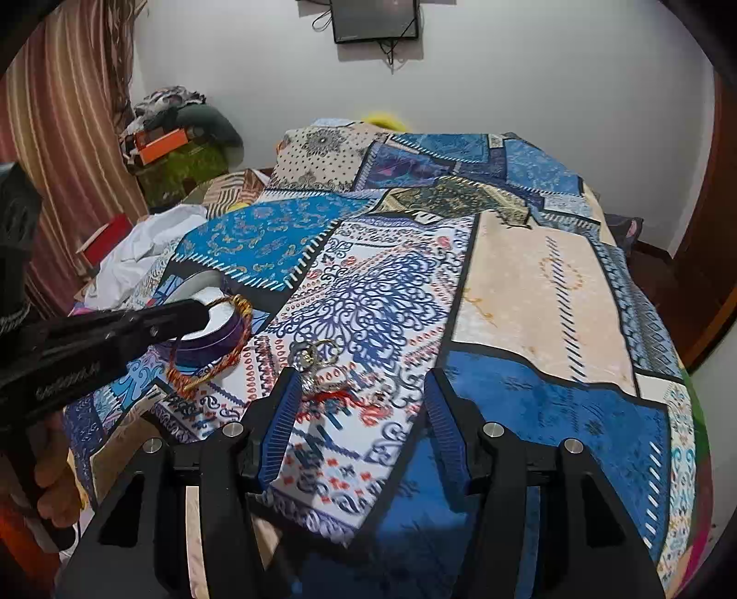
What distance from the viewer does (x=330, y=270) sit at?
294 millimetres

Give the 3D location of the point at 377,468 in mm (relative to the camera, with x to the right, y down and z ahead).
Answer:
(8, 73, 113)

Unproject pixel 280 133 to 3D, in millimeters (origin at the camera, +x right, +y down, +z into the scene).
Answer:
(-453, -994, 1390)

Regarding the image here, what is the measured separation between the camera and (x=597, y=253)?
0.843 ft

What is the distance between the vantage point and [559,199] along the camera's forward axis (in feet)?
1.494

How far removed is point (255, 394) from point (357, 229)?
229mm

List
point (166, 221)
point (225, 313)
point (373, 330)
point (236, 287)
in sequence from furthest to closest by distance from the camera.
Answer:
point (166, 221)
point (236, 287)
point (225, 313)
point (373, 330)

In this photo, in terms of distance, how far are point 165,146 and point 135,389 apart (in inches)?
58.65

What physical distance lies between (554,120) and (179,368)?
164.4cm

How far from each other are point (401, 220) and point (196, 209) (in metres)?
0.893

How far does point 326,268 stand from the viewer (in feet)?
0.970

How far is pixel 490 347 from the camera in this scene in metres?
0.162

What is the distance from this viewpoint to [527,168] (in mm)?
532

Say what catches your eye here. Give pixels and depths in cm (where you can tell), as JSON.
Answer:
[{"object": "tin", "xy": [207, 340], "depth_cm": 20.3}, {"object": "bracelet", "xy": [207, 364]}, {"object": "patchwork bedspread", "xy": [530, 285], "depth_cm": 22.4}]

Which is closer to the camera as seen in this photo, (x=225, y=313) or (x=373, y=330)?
(x=373, y=330)

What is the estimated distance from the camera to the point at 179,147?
1.135 meters

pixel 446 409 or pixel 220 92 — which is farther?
pixel 220 92

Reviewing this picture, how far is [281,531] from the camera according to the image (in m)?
0.084
